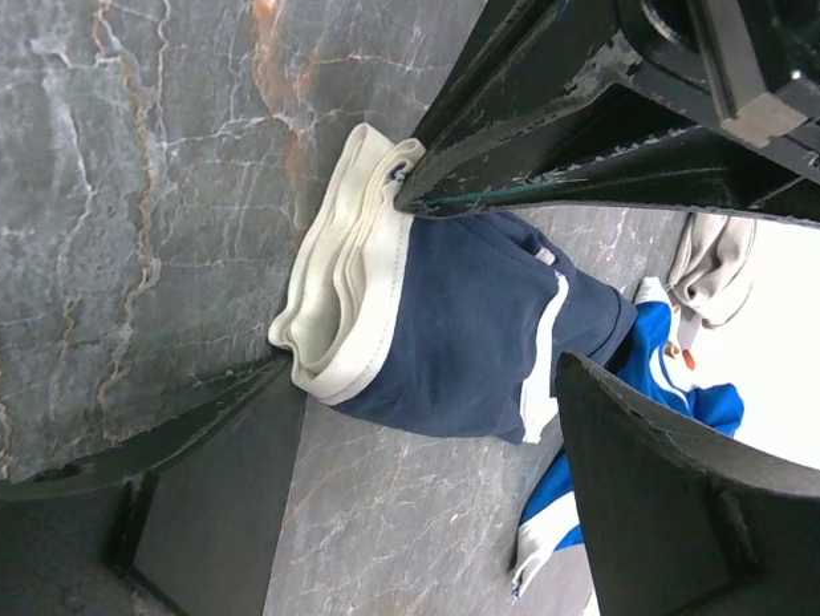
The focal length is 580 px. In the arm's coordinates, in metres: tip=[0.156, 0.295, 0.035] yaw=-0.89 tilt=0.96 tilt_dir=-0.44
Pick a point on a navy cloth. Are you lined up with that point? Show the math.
Navy cloth: at (442, 390)
Spot straight below the gripper: (396, 349)
Gap right in the picture ≈ 0.023 m
Gap up in the picture ≈ -0.030 m
Picture right, in the arm's axes = (cos(yaw), sin(yaw)) = (cos(-0.89), sin(-0.89)) = (0.629, -0.777)
Picture up, in the arm's axes = (-sin(yaw), cos(yaw)) = (0.777, 0.629)
Move = gap right · picture right + gap up · picture up = 0.023 · (0.629, -0.777) + (-0.030) · (0.777, 0.629) = (-0.009, -0.037) m
New position = tip + move = (0.156, 0.295) + (-0.009, -0.037) = (0.147, 0.258) m
Length of the move = √((-0.009)² + (-0.037)²) = 0.038 m
Lined up (within 0.02 m)? 0.038 ≥ 0.02, so no
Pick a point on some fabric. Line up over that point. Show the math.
Fabric: at (551, 517)
Spot straight below the gripper: (396, 349)
Gap right in the picture ≈ 0.136 m
Gap up in the picture ≈ -0.202 m
Picture right, in the arm's axes = (cos(yaw), sin(yaw)) = (cos(-0.89), sin(-0.89)) = (0.629, -0.777)
Picture up, in the arm's axes = (-sin(yaw), cos(yaw)) = (0.777, 0.629)
Move = gap right · picture right + gap up · picture up = 0.136 · (0.629, -0.777) + (-0.202) · (0.777, 0.629) = (-0.071, -0.233) m
New position = tip + move = (0.156, 0.295) + (-0.071, -0.233) = (0.085, 0.062) m
Length of the move = √((-0.071)² + (-0.233)²) = 0.244 m
Lined up before moving (within 0.02 m)? 0.244 ≥ 0.02, so no
